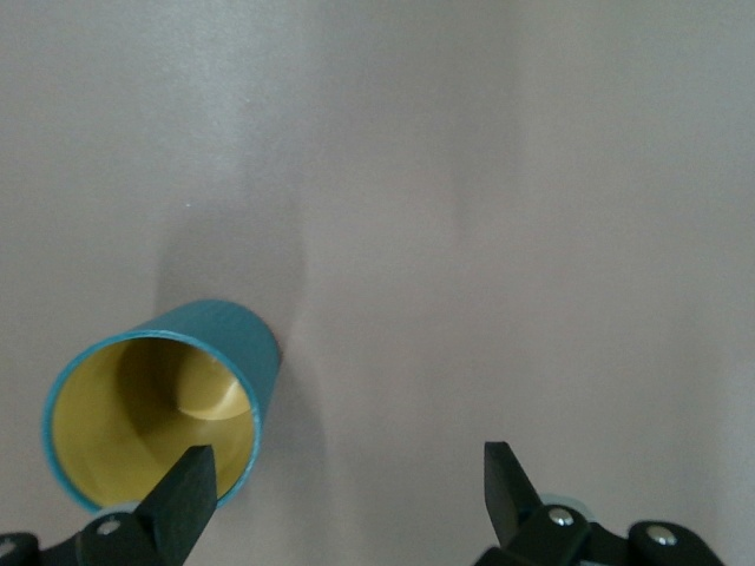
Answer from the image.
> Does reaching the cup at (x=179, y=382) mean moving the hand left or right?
left
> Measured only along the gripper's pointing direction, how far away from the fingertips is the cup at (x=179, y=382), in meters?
approximately 0.090 m
